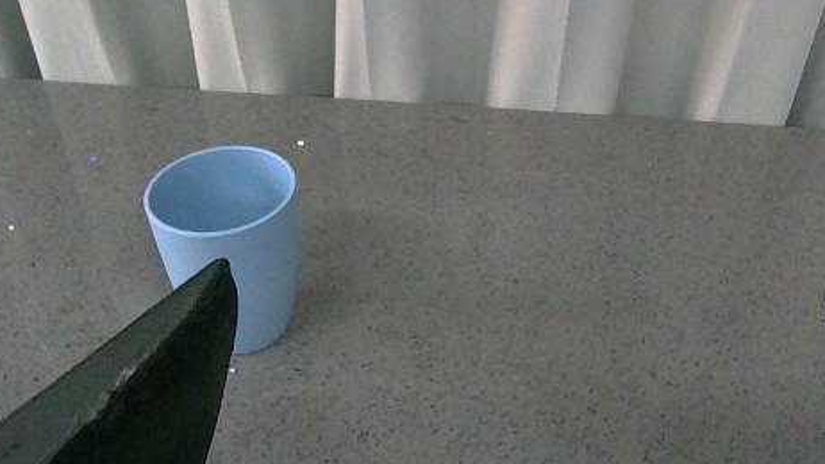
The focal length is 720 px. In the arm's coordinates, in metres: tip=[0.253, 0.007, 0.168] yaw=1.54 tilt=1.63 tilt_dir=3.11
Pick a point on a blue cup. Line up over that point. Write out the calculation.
Blue cup: at (222, 202)
Spot straight below the gripper: below the image
Gap right in the image ~ -0.144 m
Gap up in the image ~ 0.283 m
Image right, in the arm's axes = (cos(yaw), sin(yaw)) = (cos(1.54), sin(1.54)) = (0.031, 1.000)
Image up, in the arm's axes = (-sin(yaw), cos(yaw)) = (-1.000, 0.031)
Move = gap right * image right + gap up * image up = -0.144 * (0.031, 1.000) + 0.283 * (-1.000, 0.031) = (-0.287, -0.135) m
Goal = tip + move = (0.253, 0.007) + (-0.287, -0.135) = (-0.034, -0.128) m
Distance to move = sqrt((-0.287)**2 + (-0.135)**2) = 0.317 m
Already lined up (within 0.02 m)? 0.317 >= 0.02, so no
